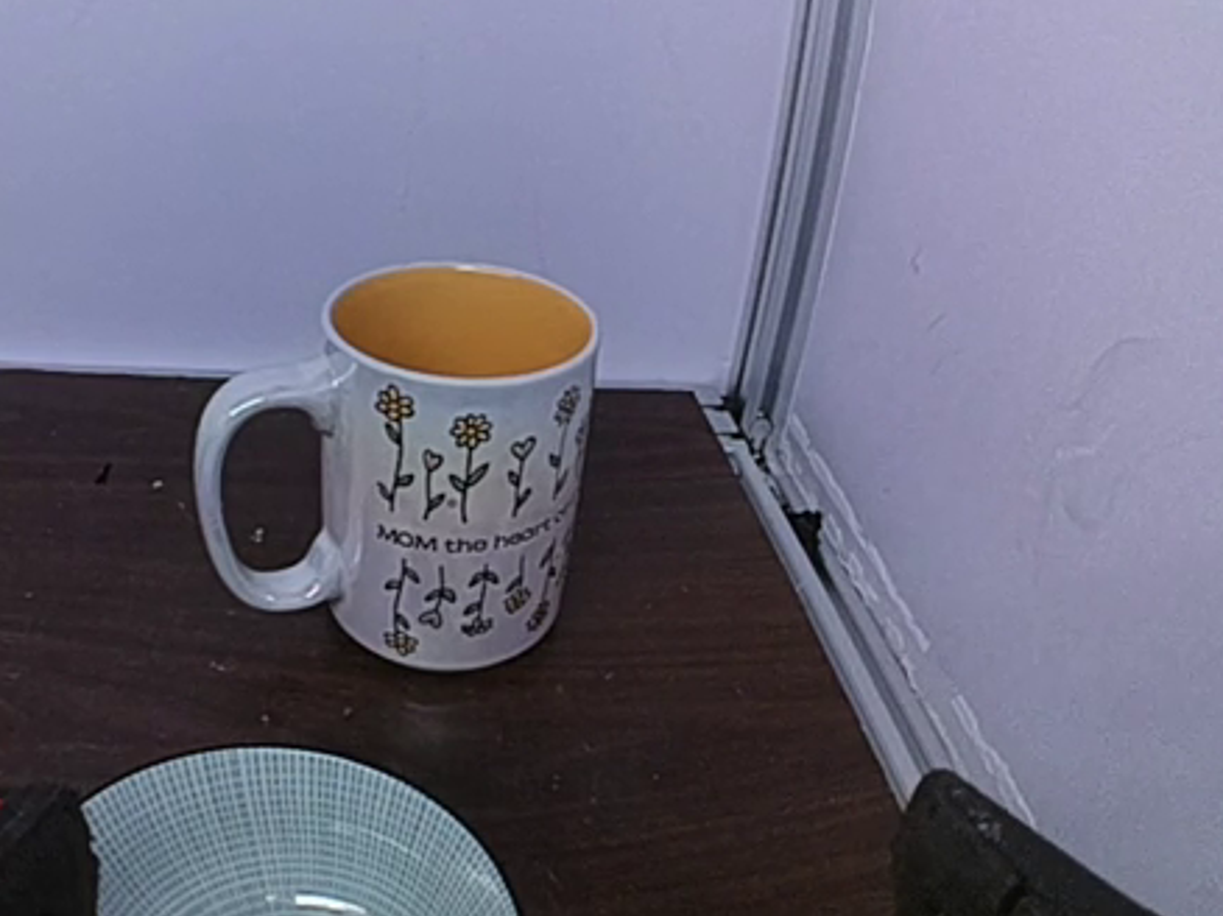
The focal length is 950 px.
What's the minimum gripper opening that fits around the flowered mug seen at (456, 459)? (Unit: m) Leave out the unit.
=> 0.123
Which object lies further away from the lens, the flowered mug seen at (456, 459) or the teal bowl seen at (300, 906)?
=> flowered mug
